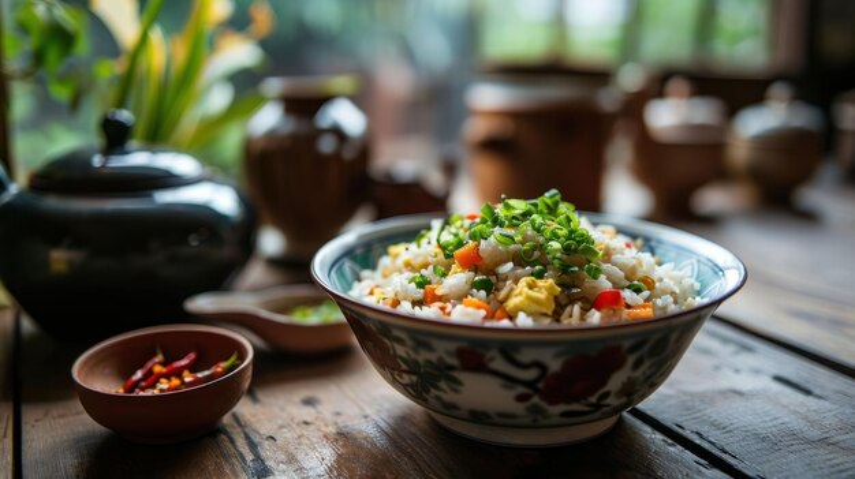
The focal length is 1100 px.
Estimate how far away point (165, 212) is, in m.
0.592
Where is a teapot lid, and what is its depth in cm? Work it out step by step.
Location: (116, 165)
Edge pixels: (33, 175), (197, 160)
Span in pixels = sqrt((197 - 33)^2 + (175 - 160)^2) = 165 px
Actual span ≈ 9.0 cm
Depth = focal length * actual span / span in pixels = 1100 * 9.0 / 165 = 60.0 cm
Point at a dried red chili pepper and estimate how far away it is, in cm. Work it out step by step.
Location: (168, 370)
Edge pixels: (137, 388), (195, 355)
Span in pixels = sqrt((195 - 137)^2 + (388 - 355)^2) = 67 px
Actual span ≈ 3.2 cm
Depth = focal length * actual span / span in pixels = 1100 * 3.2 / 67 = 52.5 cm
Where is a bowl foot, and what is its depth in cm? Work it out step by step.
Location: (527, 431)
Edge pixels: (430, 415), (611, 427)
Span in pixels = sqrt((611 - 430)^2 + (427 - 415)^2) = 181 px
Actual span ≈ 7.8 cm
Depth = focal length * actual span / span in pixels = 1100 * 7.8 / 181 = 47.4 cm
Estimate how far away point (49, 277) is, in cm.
57.8
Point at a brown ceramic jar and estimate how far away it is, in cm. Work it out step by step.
Location: (307, 158)
Edge pixels: (303, 259), (312, 77)
Span in pixels = sqrt((312 - 303)^2 + (259 - 77)^2) = 182 px
Actual span ≈ 12.8 cm
Depth = focal length * actual span / span in pixels = 1100 * 12.8 / 182 = 77.4 cm
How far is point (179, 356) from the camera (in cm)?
53.4
